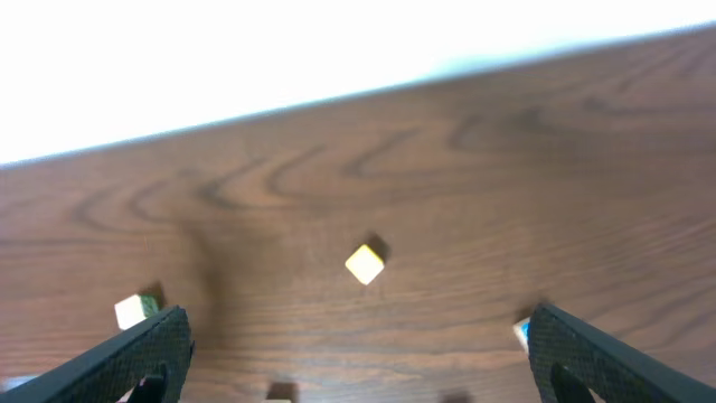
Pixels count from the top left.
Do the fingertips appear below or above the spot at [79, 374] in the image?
The fingertips appear above the spot at [79, 374] in the image.

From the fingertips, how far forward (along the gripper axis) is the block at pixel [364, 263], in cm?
The block at pixel [364, 263]: 26.1 cm.

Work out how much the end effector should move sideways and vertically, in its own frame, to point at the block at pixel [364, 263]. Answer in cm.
Move 0.9 cm right and 15.7 cm down.

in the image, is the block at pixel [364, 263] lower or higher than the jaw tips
The block at pixel [364, 263] is higher in the image.

